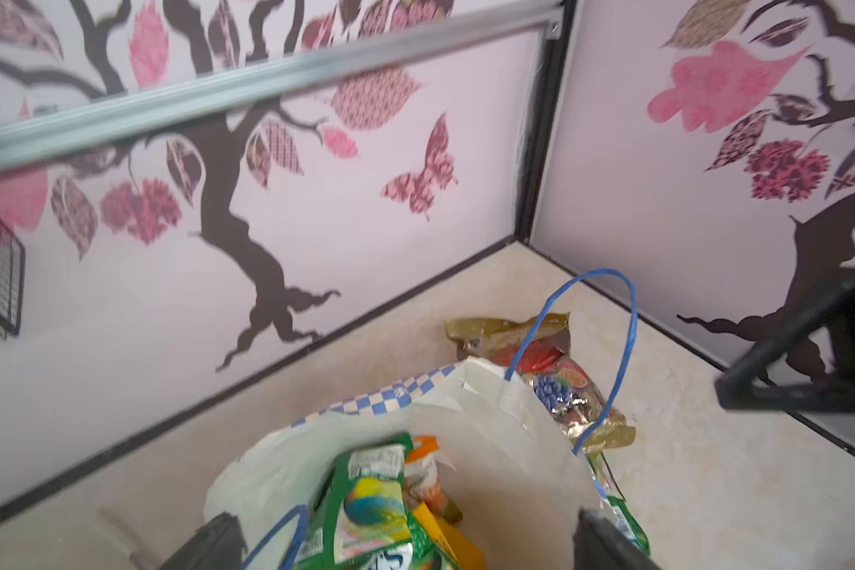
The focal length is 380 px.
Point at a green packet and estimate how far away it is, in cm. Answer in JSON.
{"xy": [360, 515], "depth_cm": 35.4}
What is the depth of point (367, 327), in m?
0.743
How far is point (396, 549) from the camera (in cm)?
34.1
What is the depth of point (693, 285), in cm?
69.1
